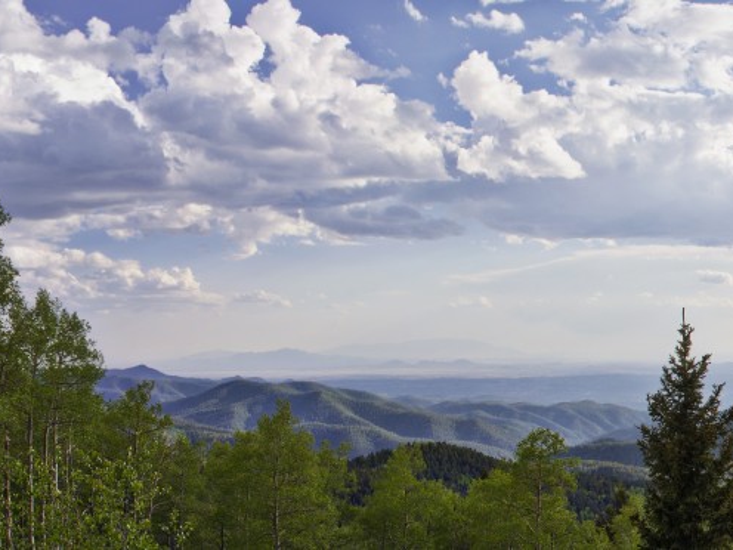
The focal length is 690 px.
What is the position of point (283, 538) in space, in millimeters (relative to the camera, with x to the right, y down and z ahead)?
(-5183, 16370, 42821)

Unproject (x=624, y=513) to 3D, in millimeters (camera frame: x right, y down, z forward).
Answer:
(24459, 22643, 65606)

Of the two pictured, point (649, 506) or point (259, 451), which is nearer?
point (649, 506)

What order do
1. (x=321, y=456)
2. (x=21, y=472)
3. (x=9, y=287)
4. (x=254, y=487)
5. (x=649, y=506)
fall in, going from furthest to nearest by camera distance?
1. (x=321, y=456)
2. (x=254, y=487)
3. (x=649, y=506)
4. (x=9, y=287)
5. (x=21, y=472)

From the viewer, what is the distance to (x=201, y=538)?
193 feet

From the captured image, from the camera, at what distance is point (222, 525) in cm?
5632

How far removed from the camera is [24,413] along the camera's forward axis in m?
36.0

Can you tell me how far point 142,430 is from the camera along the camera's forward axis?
144 ft

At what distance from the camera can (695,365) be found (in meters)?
32.0

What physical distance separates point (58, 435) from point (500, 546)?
33460 mm

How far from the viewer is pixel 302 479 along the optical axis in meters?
44.4

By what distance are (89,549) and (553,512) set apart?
103 ft

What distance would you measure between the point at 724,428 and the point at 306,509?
2457 cm

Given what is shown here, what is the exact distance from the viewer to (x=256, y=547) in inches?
1698

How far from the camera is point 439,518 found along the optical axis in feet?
204

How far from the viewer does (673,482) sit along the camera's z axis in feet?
101

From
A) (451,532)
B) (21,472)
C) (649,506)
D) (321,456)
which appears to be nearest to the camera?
(21,472)

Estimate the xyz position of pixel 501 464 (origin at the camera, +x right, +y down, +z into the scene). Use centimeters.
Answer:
(1113, 1564, 5689)

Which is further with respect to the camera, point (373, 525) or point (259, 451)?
point (373, 525)

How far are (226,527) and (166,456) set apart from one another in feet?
33.7

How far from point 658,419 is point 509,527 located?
15.6 metres

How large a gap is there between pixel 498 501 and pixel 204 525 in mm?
24470
